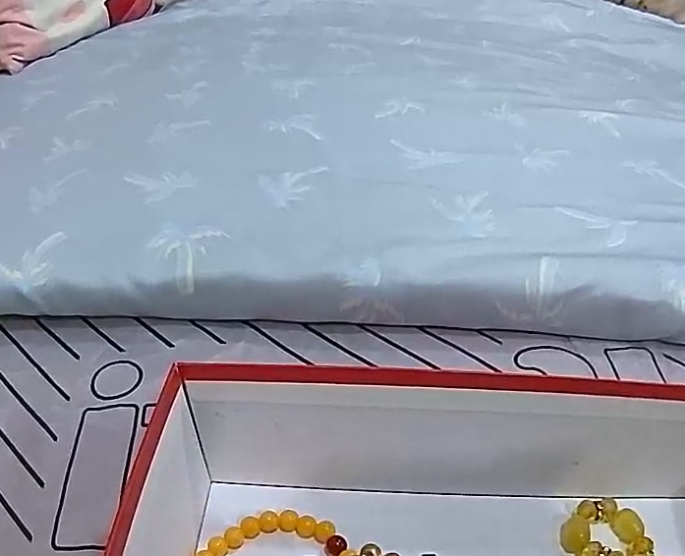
**So how far away from us is the spot at pixel (617, 153) in this picture?
(1) 43.1 cm
(2) 131.5 cm
(3) 24.7 cm
(4) 75.3 cm**
(1) 43.1 cm

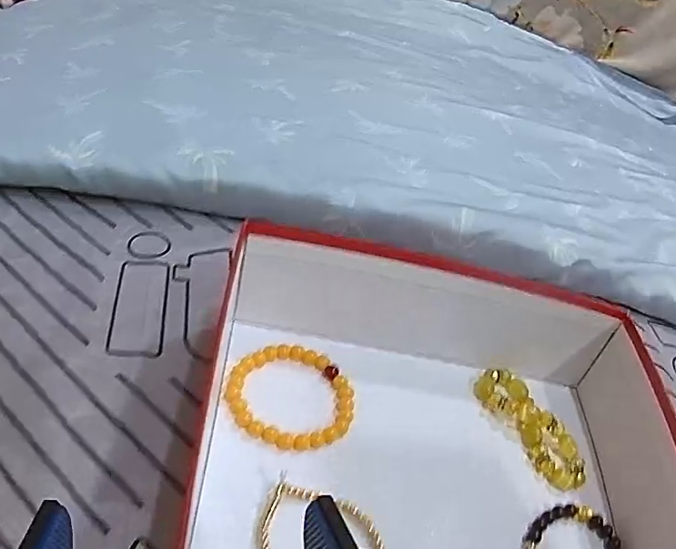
**So how far away from us is the spot at pixel (353, 211) in this picture?
(1) 37.2 cm
(2) 20.4 cm
(3) 67.7 cm**
(1) 37.2 cm

